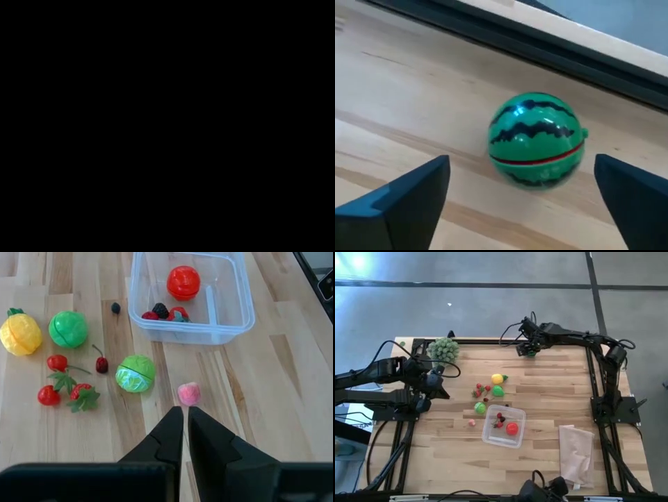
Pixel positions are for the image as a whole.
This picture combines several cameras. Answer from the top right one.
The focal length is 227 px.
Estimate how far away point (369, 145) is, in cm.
18.5
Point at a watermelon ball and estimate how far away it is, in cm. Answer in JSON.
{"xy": [537, 140], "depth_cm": 11.8}
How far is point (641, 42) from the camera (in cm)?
18.0
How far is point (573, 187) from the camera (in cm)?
17.9
